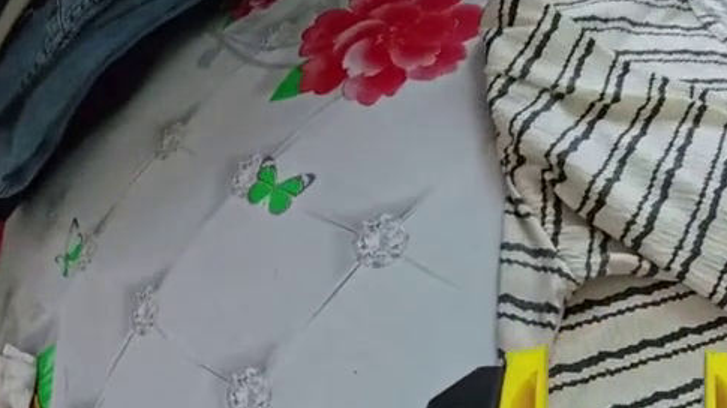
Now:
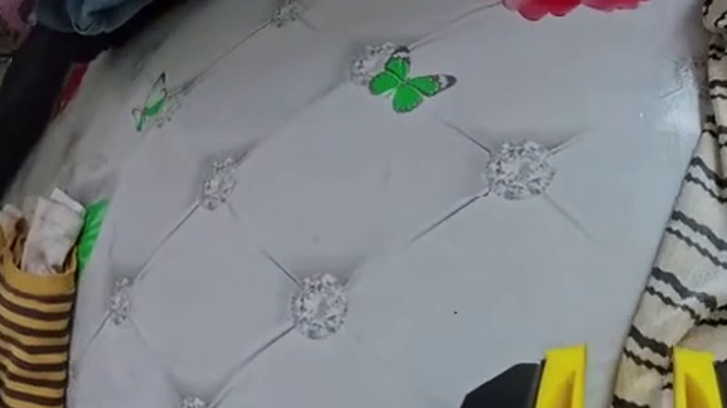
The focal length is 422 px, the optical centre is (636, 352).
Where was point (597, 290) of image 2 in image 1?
[465, 324]
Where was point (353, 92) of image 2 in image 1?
[235, 205]
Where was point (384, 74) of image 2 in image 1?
[257, 184]
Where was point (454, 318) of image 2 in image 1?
[357, 378]
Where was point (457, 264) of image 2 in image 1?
[349, 333]
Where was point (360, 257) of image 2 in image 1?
[272, 346]
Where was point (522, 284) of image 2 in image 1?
[403, 335]
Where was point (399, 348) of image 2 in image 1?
out of view
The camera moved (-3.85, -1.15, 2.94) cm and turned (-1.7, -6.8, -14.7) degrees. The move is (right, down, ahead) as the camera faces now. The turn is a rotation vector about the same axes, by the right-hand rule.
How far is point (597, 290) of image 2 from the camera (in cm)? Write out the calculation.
In image 1: (465, 324)
Lens distortion: too large to triangulate
Estimated depth ≈ 18.4 cm
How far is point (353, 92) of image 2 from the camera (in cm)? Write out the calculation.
In image 1: (235, 205)
Lens distortion: too large to triangulate
Estimated depth ≈ 17.0 cm
